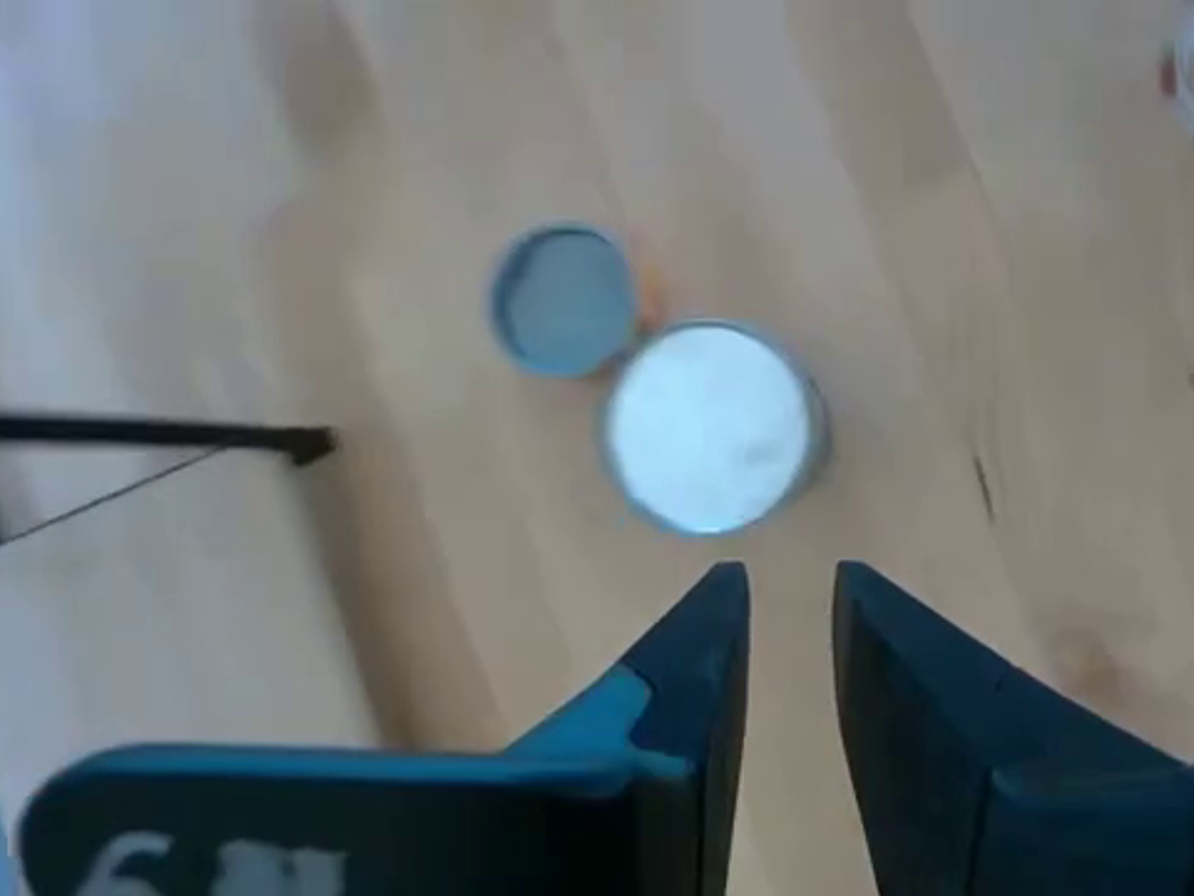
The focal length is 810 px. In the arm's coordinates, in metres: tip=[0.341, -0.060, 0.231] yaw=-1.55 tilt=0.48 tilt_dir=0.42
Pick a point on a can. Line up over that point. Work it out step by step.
Can: at (712, 431)
Spot straight below the gripper: (849, 550)
Offset right in the picture ~ -0.037 m
Offset up in the picture ~ 0.039 m
Picture right, in the arm's axes = (cos(yaw), sin(yaw)) = (cos(-1.55), sin(-1.55)) = (0.021, -1.000)
Picture up, in the arm's axes = (-sin(yaw), cos(yaw)) = (1.000, 0.021)
Move = offset right * picture right + offset up * picture up = -0.037 * (0.021, -1.000) + 0.039 * (1.000, 0.021) = (0.038, 0.038) m
New position = tip + move = (0.341, -0.060) + (0.038, 0.038) = (0.379, -0.022) m
Length of the move = sqrt(0.038**2 + 0.038**2) = 0.054 m
Lined up before the move (within 0.02 m)? 0.054 >= 0.02, so no
